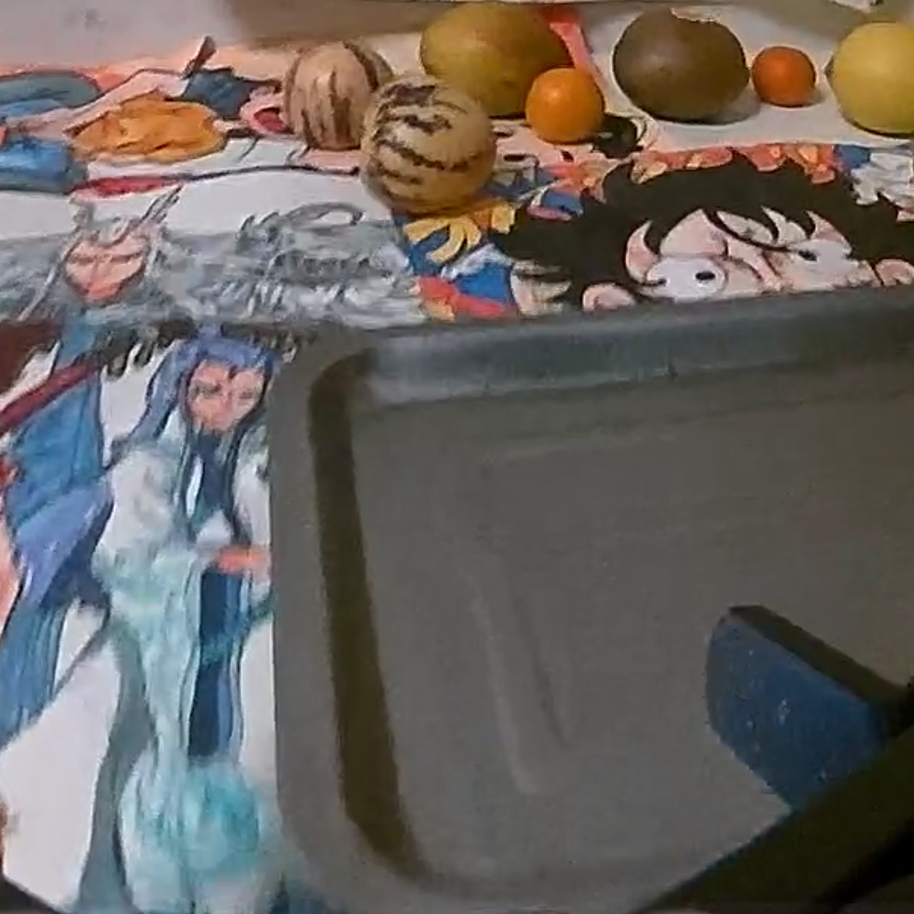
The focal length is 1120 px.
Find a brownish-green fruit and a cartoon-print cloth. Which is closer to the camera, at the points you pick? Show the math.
Brownish-green fruit: at (491, 58), depth ≈ 49.8 cm
Cartoon-print cloth: at (67, 384), depth ≈ 32.3 cm
Comparison: 32.3 < 49.8
Answer: cartoon-print cloth
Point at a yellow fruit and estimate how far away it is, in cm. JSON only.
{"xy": [888, 76], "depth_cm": 48.1}
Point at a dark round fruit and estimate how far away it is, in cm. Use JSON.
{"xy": [688, 65], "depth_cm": 49.7}
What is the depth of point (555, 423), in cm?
31.5
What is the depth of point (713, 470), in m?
0.292
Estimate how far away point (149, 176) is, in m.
0.479
